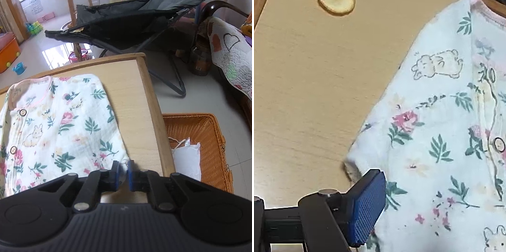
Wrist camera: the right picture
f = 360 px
What distance is the surface at (270, 107) from the camera at? [cm]
=> ~26.7 cm
What distance is the surface at (392, 174) from the camera at? [cm]
=> ~26.6 cm
What distance is the surface at (348, 95) from the camera at? [cm]
=> ~29.9 cm
